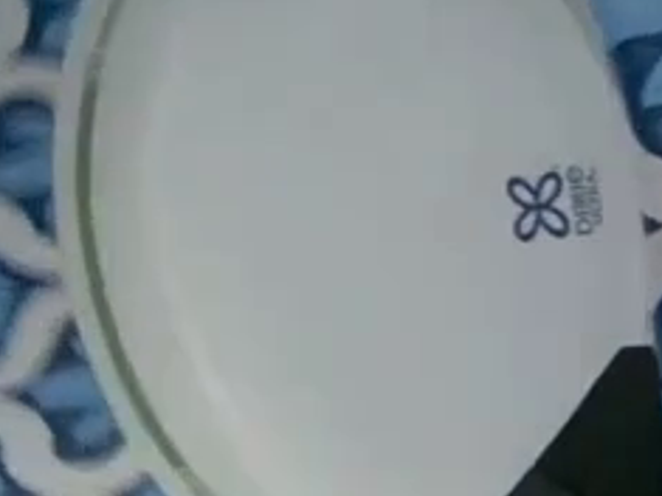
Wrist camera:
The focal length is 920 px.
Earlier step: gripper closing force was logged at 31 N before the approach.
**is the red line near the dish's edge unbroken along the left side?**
the line is green, not red; it looks unbroken there

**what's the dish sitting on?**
a blue and white patterned surface

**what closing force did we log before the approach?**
31 N

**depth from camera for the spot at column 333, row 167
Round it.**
~16 cm

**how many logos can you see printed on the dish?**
There is one logo.

